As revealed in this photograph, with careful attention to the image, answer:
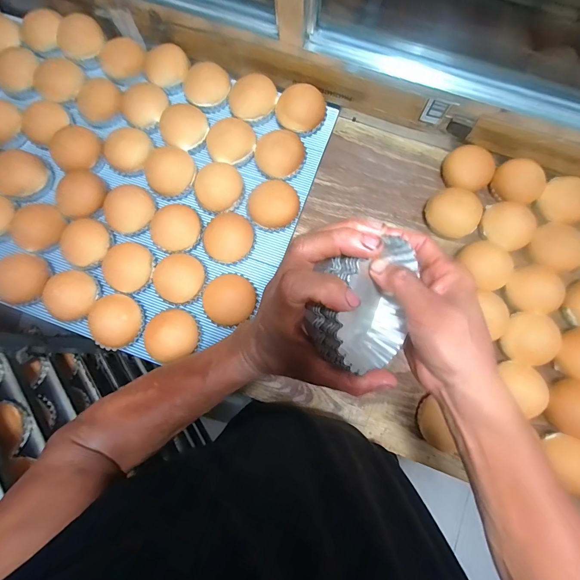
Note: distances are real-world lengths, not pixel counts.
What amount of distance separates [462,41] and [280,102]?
1.212 ft

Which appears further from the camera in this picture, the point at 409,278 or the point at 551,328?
the point at 551,328

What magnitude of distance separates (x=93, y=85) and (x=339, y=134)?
506mm

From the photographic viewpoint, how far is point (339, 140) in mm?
686

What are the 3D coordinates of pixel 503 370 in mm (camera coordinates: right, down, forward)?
(383, 145, 578)

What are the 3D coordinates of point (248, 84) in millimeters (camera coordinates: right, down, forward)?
(-79, -393, 618)

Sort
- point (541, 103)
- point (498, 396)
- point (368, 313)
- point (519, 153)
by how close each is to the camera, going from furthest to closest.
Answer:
point (519, 153) → point (541, 103) → point (368, 313) → point (498, 396)

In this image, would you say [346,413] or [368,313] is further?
[346,413]

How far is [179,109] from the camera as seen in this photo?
0.62 m

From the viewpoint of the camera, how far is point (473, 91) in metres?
0.56

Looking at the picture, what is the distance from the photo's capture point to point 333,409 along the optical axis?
0.59 meters

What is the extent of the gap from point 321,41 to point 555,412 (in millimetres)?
776

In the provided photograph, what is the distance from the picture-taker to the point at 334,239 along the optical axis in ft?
0.66

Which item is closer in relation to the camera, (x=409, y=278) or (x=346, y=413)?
(x=409, y=278)

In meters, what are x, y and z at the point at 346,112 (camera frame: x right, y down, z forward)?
(0.119, -0.376, 0.682)

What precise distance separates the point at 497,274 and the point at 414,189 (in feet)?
0.74

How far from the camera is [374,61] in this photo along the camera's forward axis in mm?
588

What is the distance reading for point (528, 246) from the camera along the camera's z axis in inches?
24.15

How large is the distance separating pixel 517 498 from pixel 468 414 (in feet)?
0.21

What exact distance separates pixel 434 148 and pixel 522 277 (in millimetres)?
309

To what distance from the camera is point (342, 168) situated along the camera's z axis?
0.68 meters

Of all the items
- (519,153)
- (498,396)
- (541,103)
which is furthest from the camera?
(519,153)

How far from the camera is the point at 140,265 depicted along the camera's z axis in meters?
0.59
